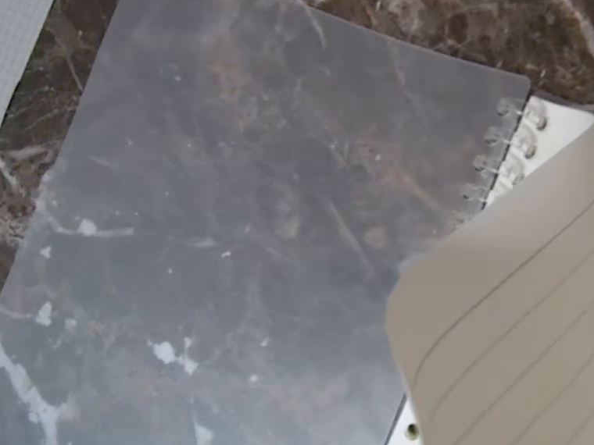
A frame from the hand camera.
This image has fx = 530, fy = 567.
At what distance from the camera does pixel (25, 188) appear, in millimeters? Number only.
281
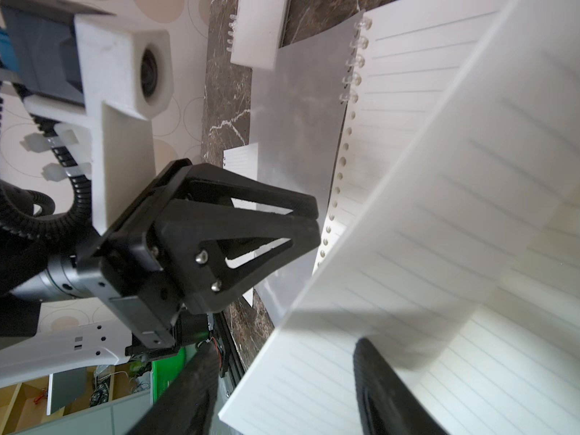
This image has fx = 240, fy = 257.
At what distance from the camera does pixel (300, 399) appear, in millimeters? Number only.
111
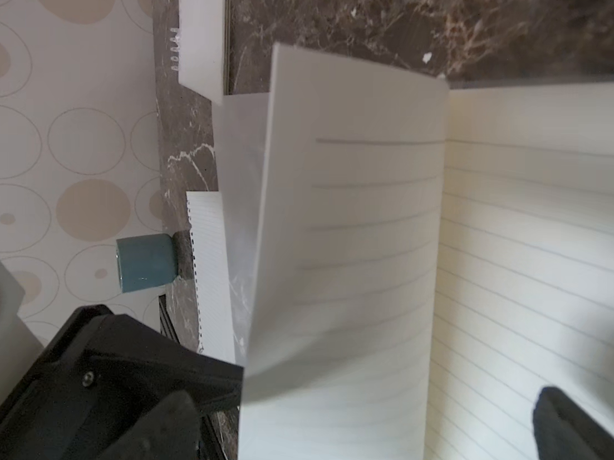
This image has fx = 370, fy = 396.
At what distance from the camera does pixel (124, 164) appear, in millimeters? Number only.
707
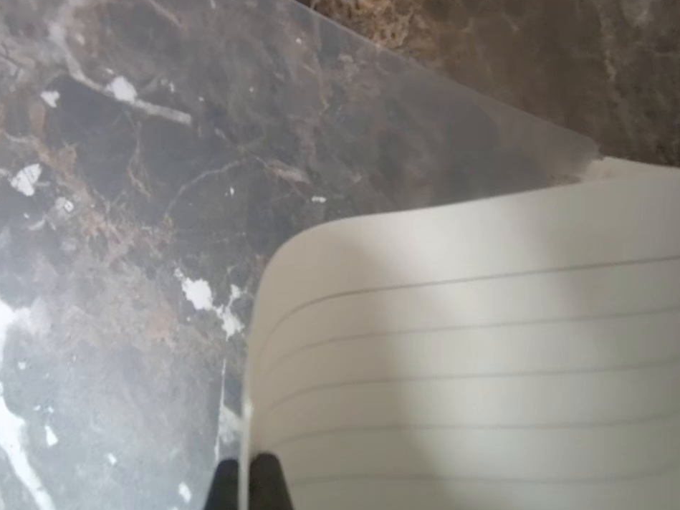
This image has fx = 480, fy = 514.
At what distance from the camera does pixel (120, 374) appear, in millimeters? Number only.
133
